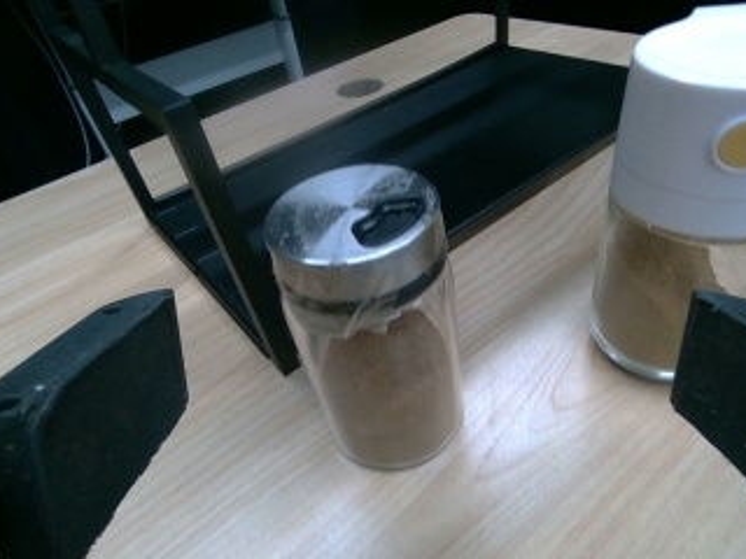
Judging from the image, the silver-capped jar @ column 355, row 238 is about 11.0 cm long.
Measured across, the silver-capped jar @ column 355, row 238 comes to 4.9 cm.
